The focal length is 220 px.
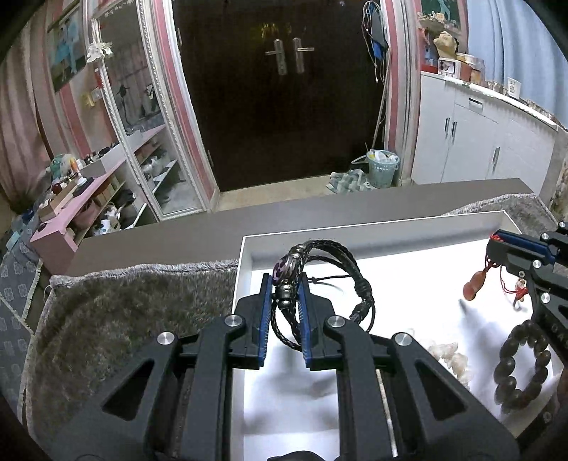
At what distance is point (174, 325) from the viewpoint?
0.171 meters

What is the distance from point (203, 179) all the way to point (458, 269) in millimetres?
1602

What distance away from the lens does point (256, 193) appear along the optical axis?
1729 millimetres

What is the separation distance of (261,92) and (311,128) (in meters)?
0.460

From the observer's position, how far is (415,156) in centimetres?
134.8

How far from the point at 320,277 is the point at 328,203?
0.385 feet

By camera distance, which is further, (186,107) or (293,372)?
(186,107)

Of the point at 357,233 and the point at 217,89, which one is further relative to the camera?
the point at 217,89

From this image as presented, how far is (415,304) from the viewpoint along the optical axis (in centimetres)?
15.9

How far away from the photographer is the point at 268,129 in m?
1.504

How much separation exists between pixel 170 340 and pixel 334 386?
0.123 m

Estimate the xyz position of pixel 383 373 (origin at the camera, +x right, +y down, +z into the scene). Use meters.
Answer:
(0.036, 0.054, 0.060)

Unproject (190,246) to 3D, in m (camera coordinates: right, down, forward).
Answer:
(-0.115, 0.024, 0.252)

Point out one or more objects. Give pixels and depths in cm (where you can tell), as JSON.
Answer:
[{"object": "black braided leather bracelet", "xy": [330, 280]}, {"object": "dark wooden bead bracelet", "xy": [522, 365]}, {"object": "grey furry mat", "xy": [124, 312], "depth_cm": 17.8}, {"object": "red gourd pendant", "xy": [474, 285]}, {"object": "white tray", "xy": [373, 234], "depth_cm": 19.9}]

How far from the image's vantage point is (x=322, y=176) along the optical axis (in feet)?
5.922

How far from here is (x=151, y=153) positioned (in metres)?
1.587

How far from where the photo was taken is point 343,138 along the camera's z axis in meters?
1.584

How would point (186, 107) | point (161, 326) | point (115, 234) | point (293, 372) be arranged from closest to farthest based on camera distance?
point (293, 372), point (161, 326), point (115, 234), point (186, 107)
